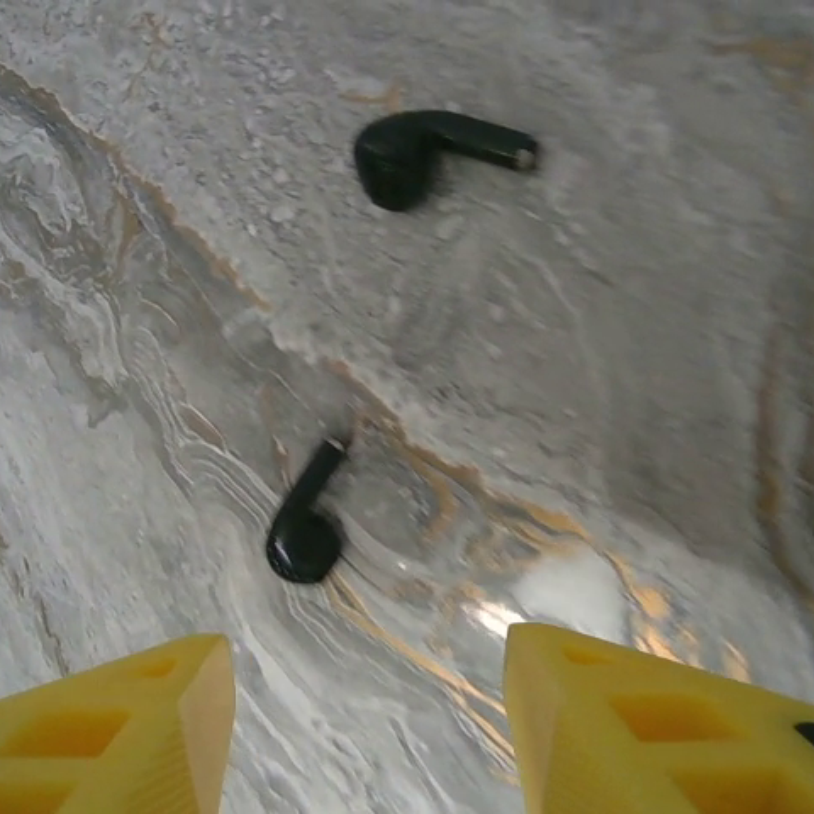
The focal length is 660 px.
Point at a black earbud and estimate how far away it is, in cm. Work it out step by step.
Pixel: (397, 151)
Opposite edges: (360, 175), (505, 127)
Apparent span = √((505 − 360)² + (175 − 127)²) = 153 px
Real span ≈ 2.7 cm
Distance from the camera = focal length × real span / apparent span = 660 × 2.7 / 153 = 11.6 cm
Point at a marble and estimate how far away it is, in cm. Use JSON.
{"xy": [111, 275], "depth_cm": 17.2}
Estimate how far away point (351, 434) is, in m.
0.141
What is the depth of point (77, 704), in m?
0.071
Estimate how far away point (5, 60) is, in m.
0.181
